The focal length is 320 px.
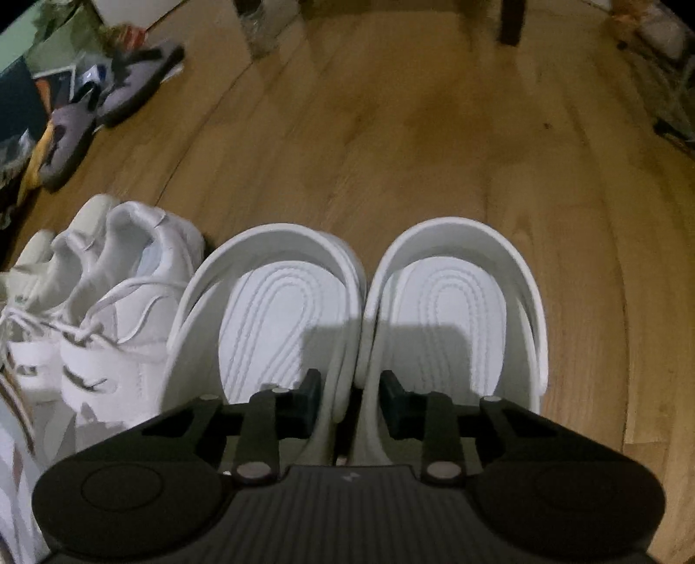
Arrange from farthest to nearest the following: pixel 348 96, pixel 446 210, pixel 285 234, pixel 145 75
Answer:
1. pixel 145 75
2. pixel 348 96
3. pixel 446 210
4. pixel 285 234

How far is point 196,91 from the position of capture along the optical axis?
15.46 inches

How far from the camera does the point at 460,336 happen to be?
13.8cm

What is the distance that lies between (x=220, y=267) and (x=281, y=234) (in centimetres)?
3.4

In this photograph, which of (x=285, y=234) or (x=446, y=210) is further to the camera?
(x=446, y=210)

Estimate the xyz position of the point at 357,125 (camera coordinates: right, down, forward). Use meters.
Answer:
(0.009, -0.178, 0.296)

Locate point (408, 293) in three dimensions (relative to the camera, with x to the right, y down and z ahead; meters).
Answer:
(0.027, -0.003, 0.146)

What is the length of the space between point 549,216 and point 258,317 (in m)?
0.239

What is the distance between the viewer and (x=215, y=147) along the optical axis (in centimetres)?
31.7

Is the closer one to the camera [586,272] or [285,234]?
[285,234]

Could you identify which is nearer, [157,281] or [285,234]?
[285,234]

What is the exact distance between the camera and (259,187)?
280 mm

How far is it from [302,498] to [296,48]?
56.7 centimetres

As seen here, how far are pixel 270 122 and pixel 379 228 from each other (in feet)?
0.652

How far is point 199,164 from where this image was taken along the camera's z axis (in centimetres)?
31.1

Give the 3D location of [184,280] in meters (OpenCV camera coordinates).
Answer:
(-0.108, -0.013, 0.193)

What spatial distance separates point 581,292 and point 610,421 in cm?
10.1

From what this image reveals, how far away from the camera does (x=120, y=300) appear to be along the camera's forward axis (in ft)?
0.531

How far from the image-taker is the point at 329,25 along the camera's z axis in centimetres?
43.0

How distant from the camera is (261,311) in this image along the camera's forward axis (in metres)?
0.150

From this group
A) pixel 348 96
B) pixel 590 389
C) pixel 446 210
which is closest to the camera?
pixel 590 389

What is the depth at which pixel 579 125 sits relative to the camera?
0.269 meters

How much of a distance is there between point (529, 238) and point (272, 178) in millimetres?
230
